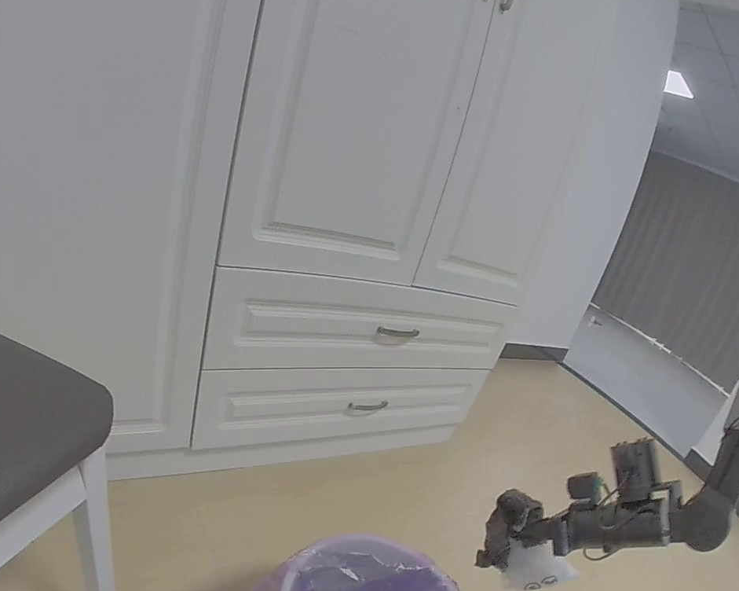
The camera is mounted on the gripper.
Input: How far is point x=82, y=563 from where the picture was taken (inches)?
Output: Its depth is about 10.4 inches.
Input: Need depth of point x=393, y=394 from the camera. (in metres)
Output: It's about 0.951 metres away.
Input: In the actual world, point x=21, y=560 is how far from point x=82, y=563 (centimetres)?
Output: Roughly 31.8 centimetres in a straight line.
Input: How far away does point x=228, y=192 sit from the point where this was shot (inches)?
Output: Looks like 22.5 inches.
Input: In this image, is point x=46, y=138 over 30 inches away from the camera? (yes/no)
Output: No
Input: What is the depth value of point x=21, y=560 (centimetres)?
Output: Maybe 38.1 centimetres.
